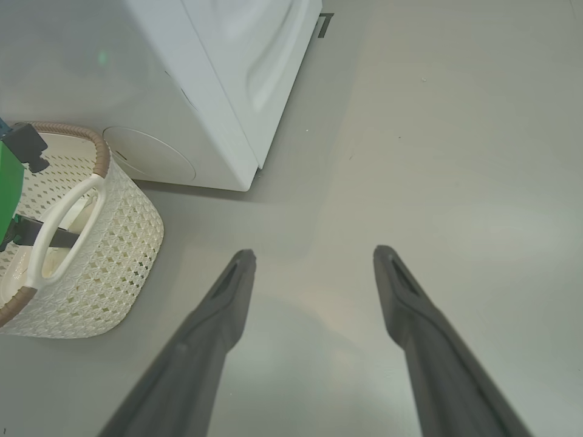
I want to know how far the basket at pixel [121, 255] is from the camera. Give it in centimeters.
Answer: 33.8
Report the depth value at the washing machine at pixel [218, 91]. Give it in centimeters.
Answer: 30.2
Which of pixel [39, 199] and the floor at pixel [473, 182] is the camera farther from?
Answer: pixel [39, 199]
